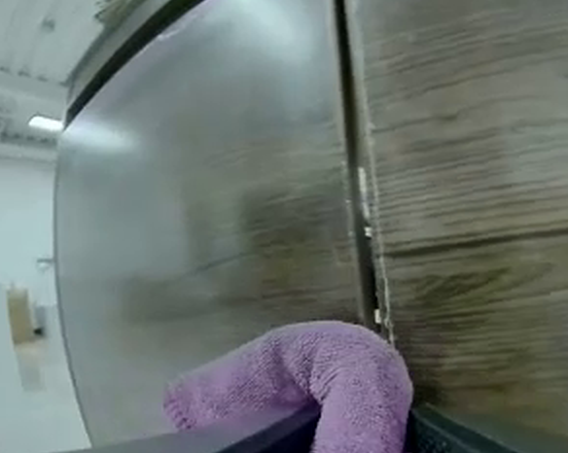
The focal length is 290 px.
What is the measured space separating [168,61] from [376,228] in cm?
19.9

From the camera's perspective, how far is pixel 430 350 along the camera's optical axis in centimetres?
9.5

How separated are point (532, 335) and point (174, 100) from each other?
0.23m

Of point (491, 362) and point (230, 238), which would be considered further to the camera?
point (230, 238)

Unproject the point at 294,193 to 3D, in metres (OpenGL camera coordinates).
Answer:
(0.005, 0.015, -0.134)

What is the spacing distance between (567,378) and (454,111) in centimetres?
10.8

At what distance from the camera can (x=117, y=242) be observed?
0.758ft

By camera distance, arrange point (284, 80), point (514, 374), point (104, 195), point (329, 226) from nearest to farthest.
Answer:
point (514, 374)
point (329, 226)
point (284, 80)
point (104, 195)

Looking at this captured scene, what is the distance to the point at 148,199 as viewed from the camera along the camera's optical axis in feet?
0.67

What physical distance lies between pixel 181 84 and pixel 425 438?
9.15 inches

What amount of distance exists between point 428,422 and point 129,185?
0.24 meters

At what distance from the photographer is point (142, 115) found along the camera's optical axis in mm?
221

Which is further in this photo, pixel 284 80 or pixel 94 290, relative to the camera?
pixel 94 290

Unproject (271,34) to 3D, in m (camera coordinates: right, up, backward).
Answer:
(-0.011, 0.104, -0.152)

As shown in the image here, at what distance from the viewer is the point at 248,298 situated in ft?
0.48

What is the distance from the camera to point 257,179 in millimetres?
147

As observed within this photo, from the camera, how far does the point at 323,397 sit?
0.295 ft

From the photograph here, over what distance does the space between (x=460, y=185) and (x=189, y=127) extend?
157 mm

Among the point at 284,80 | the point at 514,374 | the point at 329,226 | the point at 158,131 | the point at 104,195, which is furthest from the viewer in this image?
the point at 104,195

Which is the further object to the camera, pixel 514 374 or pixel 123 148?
pixel 123 148

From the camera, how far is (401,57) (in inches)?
4.28

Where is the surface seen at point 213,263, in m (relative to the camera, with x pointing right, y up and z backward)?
(-0.039, -0.019, -0.163)

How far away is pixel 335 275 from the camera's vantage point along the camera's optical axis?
0.12m
